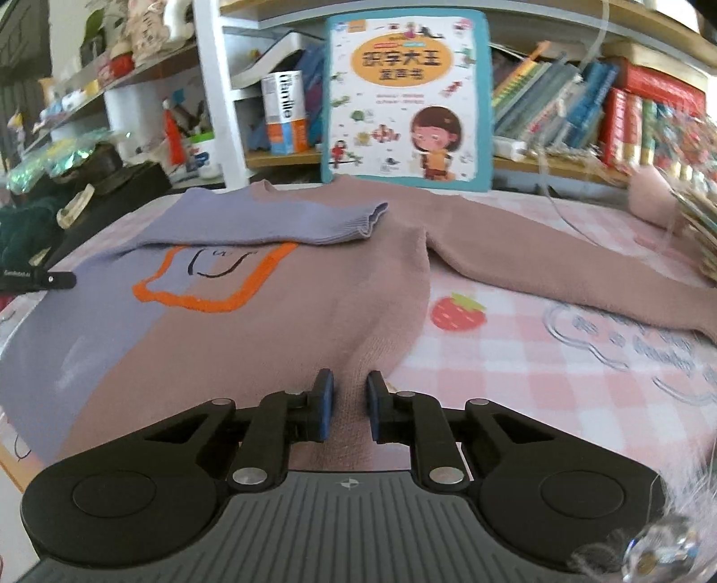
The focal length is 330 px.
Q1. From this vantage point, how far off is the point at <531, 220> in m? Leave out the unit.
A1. 0.301

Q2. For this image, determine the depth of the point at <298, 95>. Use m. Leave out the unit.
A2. 0.475

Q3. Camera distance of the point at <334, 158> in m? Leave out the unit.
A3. 0.463

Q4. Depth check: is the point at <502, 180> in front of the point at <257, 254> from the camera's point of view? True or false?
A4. false

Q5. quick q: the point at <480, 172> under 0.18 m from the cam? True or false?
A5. false

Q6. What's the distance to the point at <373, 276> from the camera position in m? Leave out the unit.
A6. 0.235

